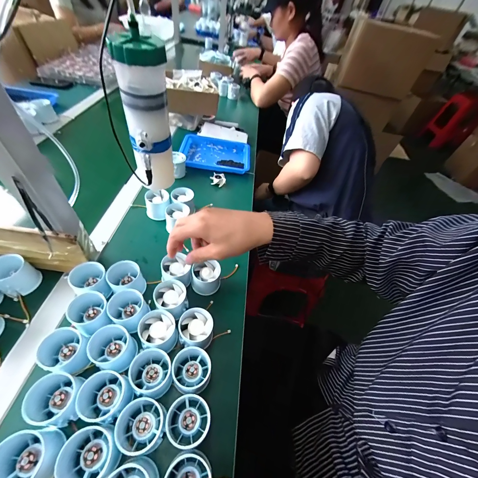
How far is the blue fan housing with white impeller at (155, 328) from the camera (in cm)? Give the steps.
Endpoints: (158, 309), (158, 348)
Real span ≈ 6.1 cm
Span in pixels = 348 - 309 = 39 px
Focal length ≈ 230 px
Distance = focal length · real span / span in pixels = 230 · 6.1 / 39 = 36.0 cm
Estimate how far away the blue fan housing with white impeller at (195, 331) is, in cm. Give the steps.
Endpoints: (196, 307), (196, 346)
Real span ≈ 6.3 cm
Span in pixels = 346 - 307 = 39 px
Distance = focal length · real span / span in pixels = 230 · 6.3 / 39 = 37.2 cm
